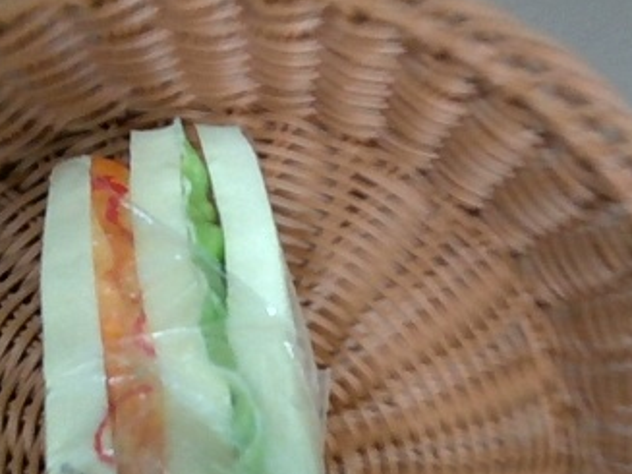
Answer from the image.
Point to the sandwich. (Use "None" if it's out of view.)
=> (184, 416)
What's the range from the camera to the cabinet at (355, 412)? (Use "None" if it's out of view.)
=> None
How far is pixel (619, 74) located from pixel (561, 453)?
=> 11.8 centimeters
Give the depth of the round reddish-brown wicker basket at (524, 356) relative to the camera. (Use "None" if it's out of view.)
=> 22.3 centimeters
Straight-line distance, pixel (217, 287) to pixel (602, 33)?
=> 16.4 centimeters
